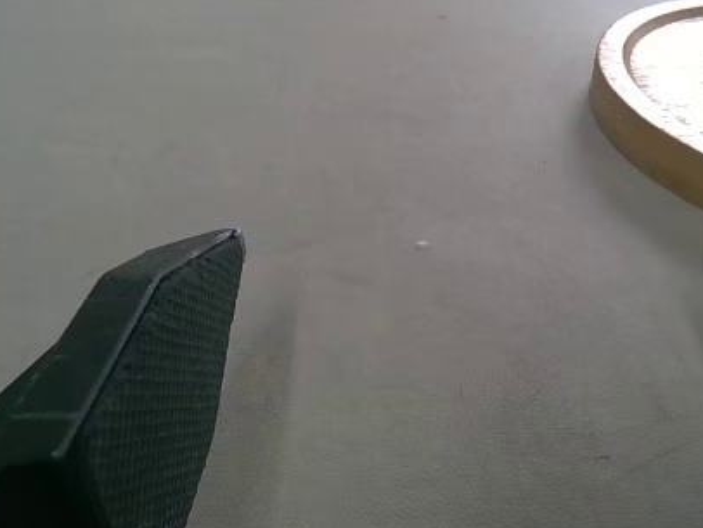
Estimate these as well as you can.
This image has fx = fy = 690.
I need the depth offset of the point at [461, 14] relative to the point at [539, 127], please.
The point at [461, 14] is 5.7 cm farther back.
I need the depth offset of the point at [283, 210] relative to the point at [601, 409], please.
The point at [283, 210] is 4.3 cm farther back.
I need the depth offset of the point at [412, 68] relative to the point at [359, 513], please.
The point at [412, 68] is 10.5 cm farther back.
